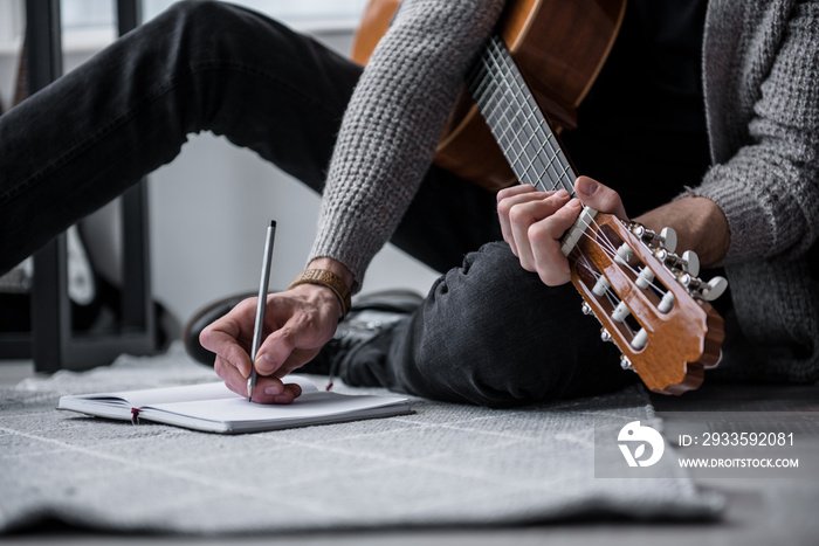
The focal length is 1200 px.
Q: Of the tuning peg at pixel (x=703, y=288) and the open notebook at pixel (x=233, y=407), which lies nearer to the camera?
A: The tuning peg.
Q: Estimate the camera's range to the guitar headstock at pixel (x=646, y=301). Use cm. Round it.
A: About 85 centimetres.
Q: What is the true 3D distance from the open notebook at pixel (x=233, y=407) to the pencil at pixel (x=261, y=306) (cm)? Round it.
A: About 9 centimetres.
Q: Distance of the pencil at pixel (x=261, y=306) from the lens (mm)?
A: About 1028 millimetres.
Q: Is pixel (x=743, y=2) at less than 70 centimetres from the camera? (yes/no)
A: No.
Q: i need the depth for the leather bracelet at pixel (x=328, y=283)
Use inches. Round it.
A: About 44 inches.
